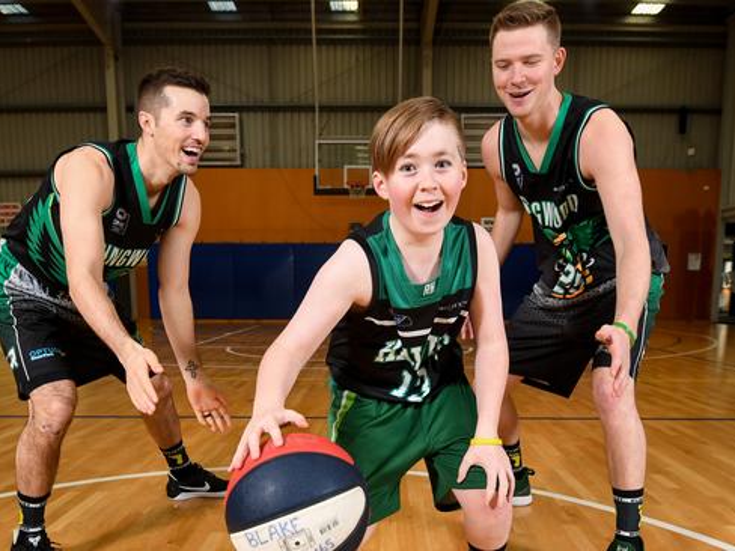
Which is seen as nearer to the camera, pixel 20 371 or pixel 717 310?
pixel 20 371

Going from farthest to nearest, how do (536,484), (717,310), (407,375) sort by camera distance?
(717,310) > (536,484) > (407,375)

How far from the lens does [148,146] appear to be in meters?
2.31

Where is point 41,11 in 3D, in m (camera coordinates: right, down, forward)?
(-7.55, -6.17, 12.76)

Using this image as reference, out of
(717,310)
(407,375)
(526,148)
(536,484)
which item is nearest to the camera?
(407,375)

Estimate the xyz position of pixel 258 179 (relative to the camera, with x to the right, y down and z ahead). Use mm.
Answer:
(-2621, -2330, 12817)

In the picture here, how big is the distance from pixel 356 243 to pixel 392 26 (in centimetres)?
1212

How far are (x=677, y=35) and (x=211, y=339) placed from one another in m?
12.8

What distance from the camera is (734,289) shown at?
1277 cm

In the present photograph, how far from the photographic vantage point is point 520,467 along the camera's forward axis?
8.19 ft

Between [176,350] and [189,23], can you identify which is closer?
[176,350]

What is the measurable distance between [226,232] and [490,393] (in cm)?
1216

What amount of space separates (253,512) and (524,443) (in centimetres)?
263

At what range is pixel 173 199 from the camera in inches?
95.2

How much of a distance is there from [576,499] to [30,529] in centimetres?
245

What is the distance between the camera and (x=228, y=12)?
12500 millimetres

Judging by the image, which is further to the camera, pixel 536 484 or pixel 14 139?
pixel 14 139

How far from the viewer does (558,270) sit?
2243 millimetres

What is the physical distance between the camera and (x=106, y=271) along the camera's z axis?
2.57 m

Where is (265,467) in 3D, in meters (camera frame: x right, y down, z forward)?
(-0.26, 0.49, 1.35)

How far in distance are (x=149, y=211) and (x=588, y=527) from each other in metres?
2.43

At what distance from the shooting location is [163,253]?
2533 mm

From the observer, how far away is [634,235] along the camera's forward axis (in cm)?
175
